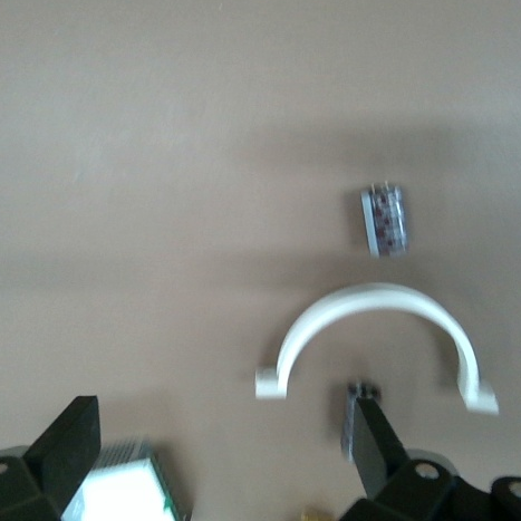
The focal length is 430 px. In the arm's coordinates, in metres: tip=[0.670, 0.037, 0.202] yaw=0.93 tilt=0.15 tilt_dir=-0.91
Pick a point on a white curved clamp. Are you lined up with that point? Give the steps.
White curved clamp: pixel (373, 297)
Going straight down, the gripper lands at: (250, 278)
Gap right in the image: about 0.096 m
Gap up in the image: about -0.010 m
Image right, in the arm's axes = (cos(yaw), sin(yaw)) = (cos(0.93), sin(0.93)) = (0.598, 0.802)
Image up, in the arm's axes = (-sin(yaw), cos(yaw)) = (-0.802, 0.598)
Move = gap right * image right + gap up * image up = 0.096 * (0.598, 0.802) + (-0.010) * (-0.802, 0.598) = (0.065, 0.071) m
New position = tip + move = (0.670, 0.037) + (0.065, 0.071) = (0.735, 0.108) m
Distance to move = sqrt(0.065^2 + 0.071^2) = 0.096 m
Lined up (within 0.02 m)? 0.096 >= 0.02, so no
